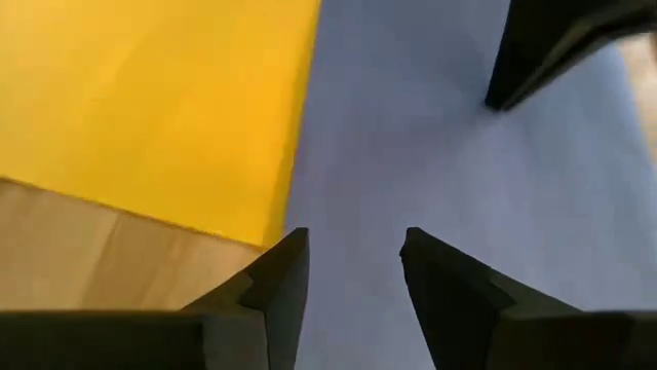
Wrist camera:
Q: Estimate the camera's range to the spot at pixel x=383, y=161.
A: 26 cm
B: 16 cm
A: B: 16 cm
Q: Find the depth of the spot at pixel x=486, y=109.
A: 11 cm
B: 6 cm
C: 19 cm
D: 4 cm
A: C: 19 cm
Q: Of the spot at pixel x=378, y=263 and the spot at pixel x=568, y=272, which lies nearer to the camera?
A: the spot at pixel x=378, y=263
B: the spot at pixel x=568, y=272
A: A: the spot at pixel x=378, y=263
